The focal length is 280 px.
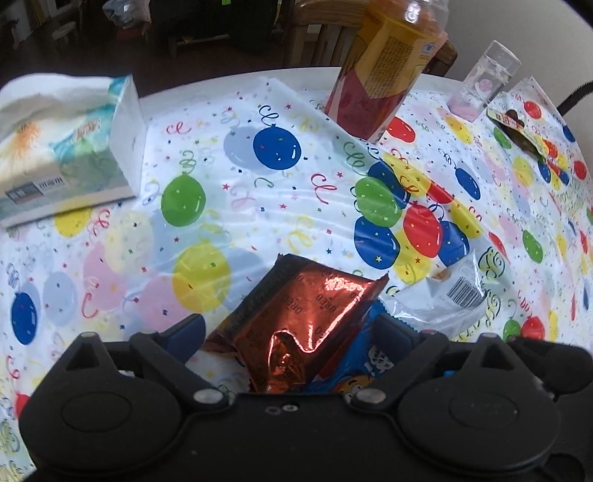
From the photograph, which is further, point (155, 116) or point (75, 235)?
point (155, 116)

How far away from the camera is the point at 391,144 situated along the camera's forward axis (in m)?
0.269

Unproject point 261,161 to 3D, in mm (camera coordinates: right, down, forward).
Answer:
(-25, -78, 229)

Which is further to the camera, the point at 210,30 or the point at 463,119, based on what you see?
the point at 210,30

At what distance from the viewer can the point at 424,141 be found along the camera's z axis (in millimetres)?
284

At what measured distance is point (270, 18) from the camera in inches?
44.83

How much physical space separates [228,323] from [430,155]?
0.915ft

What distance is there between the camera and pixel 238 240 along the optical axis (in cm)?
20.1

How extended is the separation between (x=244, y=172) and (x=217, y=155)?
0.030 metres

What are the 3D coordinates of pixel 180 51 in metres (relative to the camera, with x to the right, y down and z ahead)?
(-0.683, -1.235, 1.268)

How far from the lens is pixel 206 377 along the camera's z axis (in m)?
0.163

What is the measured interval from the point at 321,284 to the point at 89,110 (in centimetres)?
19.0

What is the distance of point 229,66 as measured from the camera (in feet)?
4.141

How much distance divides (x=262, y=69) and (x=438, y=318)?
62.07 inches

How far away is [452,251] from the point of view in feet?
0.766

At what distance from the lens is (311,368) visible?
0.417ft

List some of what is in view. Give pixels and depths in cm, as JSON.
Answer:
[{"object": "copper foil packet", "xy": [304, 319], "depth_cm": 13.4}, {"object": "juice bottle", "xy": [381, 66], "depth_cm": 17.5}]

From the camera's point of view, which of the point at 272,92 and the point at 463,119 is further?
the point at 463,119
